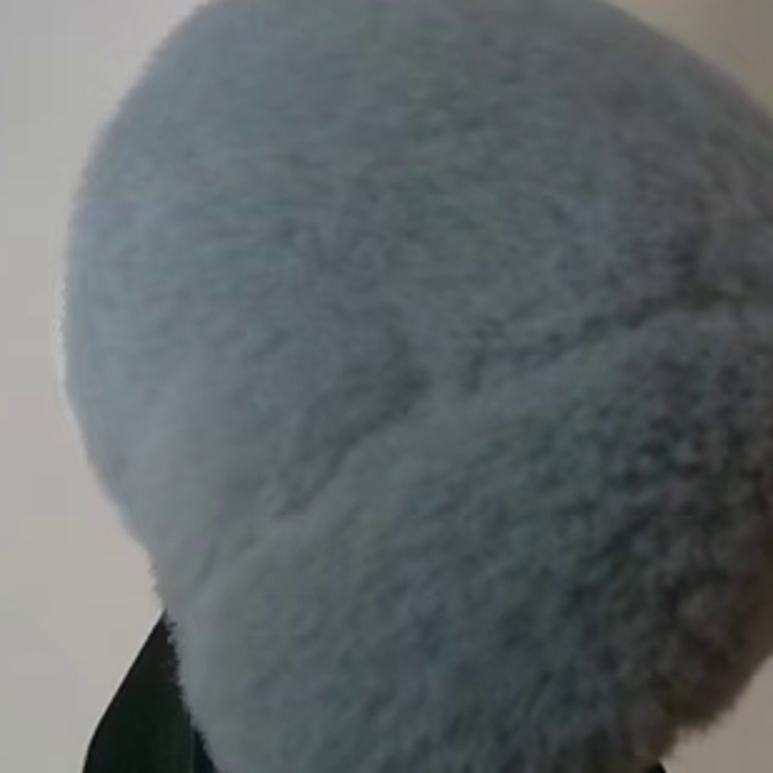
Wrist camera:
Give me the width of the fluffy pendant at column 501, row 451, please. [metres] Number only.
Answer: 0.06
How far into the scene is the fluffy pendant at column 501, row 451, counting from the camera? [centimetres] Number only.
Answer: 6
